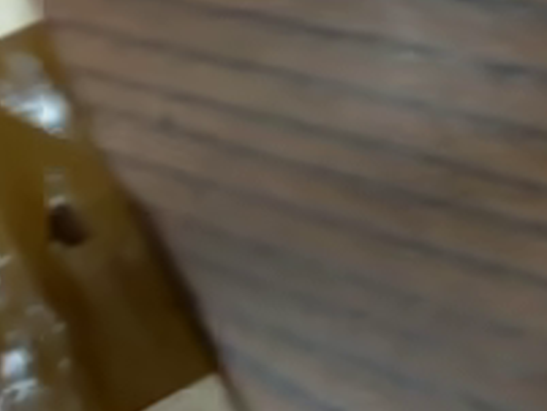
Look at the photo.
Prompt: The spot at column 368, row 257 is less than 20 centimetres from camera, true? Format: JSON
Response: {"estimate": true}

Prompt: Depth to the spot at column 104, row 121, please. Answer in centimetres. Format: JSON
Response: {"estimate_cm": 15.5}

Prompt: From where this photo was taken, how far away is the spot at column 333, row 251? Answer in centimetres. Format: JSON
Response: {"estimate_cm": 14.9}

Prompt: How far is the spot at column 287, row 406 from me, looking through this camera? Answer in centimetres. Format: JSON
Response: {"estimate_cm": 15.7}

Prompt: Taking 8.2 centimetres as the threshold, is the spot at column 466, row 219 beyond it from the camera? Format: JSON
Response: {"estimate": true}

